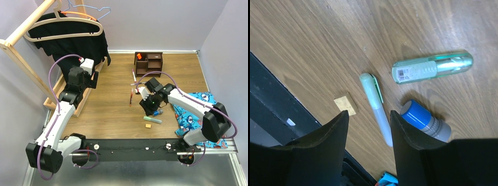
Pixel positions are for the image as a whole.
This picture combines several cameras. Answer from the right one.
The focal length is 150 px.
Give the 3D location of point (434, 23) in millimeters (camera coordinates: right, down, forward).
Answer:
(61, -72, 154)

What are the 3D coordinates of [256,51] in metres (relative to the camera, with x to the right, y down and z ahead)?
(-0.168, -0.060, 0.213)

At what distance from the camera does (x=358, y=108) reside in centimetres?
23.1

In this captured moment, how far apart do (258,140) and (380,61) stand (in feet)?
1.060

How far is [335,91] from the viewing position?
8.80 inches

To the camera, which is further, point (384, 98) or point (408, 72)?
point (384, 98)

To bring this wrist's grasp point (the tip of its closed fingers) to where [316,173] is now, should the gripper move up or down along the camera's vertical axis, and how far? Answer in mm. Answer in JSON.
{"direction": "down", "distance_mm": 17}

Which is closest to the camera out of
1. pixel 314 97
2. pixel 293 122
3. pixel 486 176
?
pixel 486 176

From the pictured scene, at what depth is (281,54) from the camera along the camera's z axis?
0.208 m

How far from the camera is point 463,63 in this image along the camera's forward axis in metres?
0.158

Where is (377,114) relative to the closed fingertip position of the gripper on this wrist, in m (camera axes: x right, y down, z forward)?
(0.009, 0.007, 0.053)

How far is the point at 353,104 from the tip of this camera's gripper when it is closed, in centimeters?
7.6

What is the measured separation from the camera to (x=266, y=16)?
0.184m

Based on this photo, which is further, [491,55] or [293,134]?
[293,134]

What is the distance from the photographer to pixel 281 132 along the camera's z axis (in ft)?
0.983

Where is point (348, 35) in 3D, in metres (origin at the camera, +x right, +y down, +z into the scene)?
(-0.031, -0.068, 0.178)

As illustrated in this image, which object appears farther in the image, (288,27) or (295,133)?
(295,133)

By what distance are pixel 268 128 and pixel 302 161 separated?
1.011 ft

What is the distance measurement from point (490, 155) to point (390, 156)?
26.4cm

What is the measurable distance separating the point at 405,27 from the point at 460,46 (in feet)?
0.205

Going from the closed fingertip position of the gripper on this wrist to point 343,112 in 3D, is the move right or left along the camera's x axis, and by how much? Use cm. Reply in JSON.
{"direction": "left", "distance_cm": 2.3}

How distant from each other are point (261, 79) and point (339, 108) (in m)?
0.138

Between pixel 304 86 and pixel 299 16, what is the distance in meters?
0.098

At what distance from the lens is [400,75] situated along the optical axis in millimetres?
175

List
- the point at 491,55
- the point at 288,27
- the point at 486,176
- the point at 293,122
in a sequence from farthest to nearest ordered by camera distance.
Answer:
1. the point at 293,122
2. the point at 288,27
3. the point at 491,55
4. the point at 486,176

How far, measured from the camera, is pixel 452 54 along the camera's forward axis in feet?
0.529

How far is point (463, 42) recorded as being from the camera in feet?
0.517
